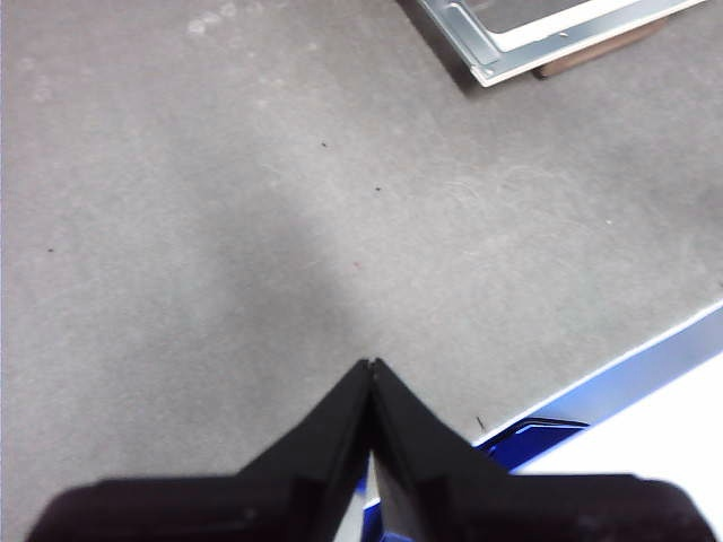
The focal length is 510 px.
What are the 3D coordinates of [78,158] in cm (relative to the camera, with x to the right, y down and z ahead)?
(-22.8, -8.9, 40.3)

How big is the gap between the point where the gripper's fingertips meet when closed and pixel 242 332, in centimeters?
24.9

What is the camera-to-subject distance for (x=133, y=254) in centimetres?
37.4

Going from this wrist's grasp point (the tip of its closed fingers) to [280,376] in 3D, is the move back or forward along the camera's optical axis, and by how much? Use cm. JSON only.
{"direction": "forward", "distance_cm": 22.2}

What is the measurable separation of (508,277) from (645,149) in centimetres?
17.3

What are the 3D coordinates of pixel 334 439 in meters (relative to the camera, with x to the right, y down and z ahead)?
(-0.006, 0.029, 0.089)

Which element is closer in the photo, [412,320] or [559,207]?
[412,320]

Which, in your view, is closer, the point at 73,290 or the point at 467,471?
the point at 467,471

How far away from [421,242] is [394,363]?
95 millimetres

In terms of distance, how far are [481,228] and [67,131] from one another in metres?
0.338

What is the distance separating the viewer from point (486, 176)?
414 millimetres

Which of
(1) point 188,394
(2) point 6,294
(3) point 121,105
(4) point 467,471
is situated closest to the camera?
(4) point 467,471

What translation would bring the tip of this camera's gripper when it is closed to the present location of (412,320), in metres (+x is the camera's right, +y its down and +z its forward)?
(0.030, 0.005, 0.241)

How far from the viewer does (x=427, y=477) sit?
0.073 meters

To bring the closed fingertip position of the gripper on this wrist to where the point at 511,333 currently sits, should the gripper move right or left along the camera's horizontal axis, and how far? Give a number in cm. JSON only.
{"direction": "right", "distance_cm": 9.9}

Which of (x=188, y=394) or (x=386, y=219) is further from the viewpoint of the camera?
(x=386, y=219)

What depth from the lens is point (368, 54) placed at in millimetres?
459

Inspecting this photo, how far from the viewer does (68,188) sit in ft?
1.290

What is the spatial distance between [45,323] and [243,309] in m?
0.133

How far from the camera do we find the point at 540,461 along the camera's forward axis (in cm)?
36.0

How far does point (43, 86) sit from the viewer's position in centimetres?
42.9

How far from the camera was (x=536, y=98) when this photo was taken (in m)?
0.448

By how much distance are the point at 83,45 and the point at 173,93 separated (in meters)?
0.098

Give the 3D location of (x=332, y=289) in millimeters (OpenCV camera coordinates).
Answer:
(-27, 13, 371)

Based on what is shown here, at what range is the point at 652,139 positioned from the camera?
17.16 inches

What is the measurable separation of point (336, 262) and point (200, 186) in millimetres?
123

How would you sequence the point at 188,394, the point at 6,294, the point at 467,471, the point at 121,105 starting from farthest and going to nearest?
the point at 121,105
the point at 6,294
the point at 188,394
the point at 467,471
